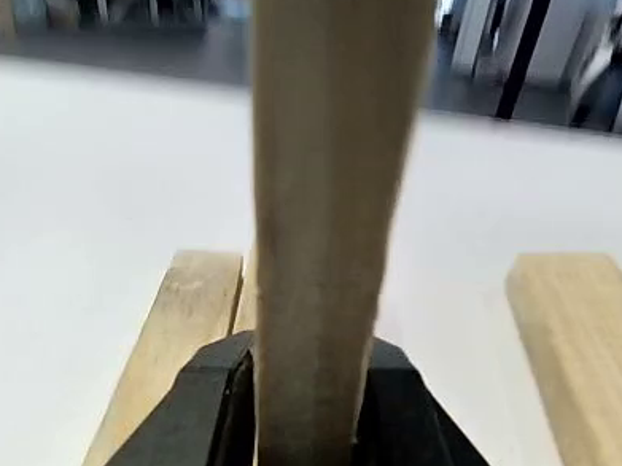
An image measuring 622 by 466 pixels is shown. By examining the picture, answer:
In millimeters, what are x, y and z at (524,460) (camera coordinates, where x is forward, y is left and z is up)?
(123, -58, -61)

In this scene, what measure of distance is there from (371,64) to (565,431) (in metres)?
0.125

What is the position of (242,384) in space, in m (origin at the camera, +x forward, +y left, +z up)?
(0.072, 0.011, -0.023)

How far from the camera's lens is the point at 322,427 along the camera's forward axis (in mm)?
57

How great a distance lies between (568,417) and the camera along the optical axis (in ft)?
0.403

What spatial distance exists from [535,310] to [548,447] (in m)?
0.045

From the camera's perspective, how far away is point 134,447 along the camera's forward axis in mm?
59

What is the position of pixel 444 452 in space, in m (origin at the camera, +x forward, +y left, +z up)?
(0.059, -0.017, -0.028)

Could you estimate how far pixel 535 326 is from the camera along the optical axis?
0.505 ft

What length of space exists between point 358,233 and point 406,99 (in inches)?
0.48

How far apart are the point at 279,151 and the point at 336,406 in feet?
0.105

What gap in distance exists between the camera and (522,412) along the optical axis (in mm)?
139

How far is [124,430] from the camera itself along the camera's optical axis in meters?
0.103

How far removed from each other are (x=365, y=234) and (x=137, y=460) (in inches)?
1.59

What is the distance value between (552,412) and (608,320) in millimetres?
39

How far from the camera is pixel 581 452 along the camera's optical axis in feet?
0.371

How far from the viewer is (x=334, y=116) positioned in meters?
0.040

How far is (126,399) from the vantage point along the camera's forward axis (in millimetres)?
111
